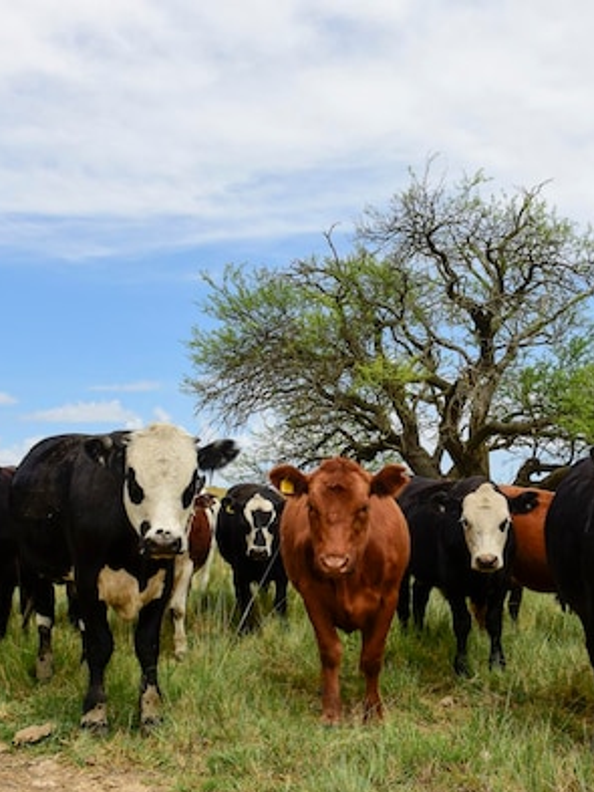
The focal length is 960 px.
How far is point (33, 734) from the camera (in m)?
6.398
